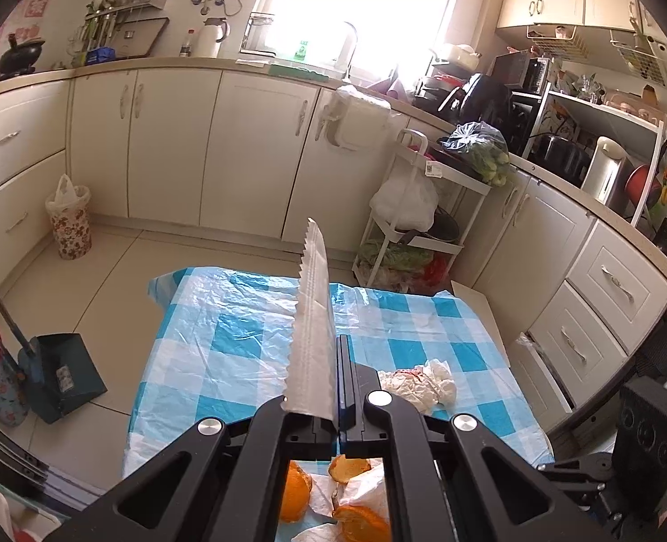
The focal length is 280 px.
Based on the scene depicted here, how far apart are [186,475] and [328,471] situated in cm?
18.7

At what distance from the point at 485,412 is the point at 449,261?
895mm

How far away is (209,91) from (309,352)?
3.479 feet

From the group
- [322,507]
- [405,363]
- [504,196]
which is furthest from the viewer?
[504,196]

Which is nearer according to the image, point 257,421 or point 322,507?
point 257,421

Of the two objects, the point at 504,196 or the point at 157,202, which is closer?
the point at 504,196

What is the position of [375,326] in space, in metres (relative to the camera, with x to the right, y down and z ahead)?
(0.058, 0.077, 0.374)

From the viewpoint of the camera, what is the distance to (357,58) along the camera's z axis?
118.1 cm

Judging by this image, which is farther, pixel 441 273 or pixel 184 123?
pixel 441 273

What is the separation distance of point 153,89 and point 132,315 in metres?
0.829

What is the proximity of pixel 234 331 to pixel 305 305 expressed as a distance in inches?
9.03

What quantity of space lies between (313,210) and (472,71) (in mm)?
1146

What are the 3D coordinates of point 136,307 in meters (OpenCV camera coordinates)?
(-0.653, 0.119, 0.737)

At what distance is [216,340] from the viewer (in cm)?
27.6

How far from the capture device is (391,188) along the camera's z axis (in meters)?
0.919

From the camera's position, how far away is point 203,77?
2.396ft

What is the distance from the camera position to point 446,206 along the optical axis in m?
1.177

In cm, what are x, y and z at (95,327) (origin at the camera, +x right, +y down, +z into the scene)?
(-74.4, 17.5, 60.8)

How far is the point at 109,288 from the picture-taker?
2.447ft

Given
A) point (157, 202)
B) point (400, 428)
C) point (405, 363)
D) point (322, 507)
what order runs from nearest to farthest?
1. point (400, 428)
2. point (322, 507)
3. point (405, 363)
4. point (157, 202)

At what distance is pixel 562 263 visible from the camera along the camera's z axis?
0.636 metres

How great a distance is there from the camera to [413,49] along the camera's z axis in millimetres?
1153

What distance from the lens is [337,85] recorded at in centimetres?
83.4
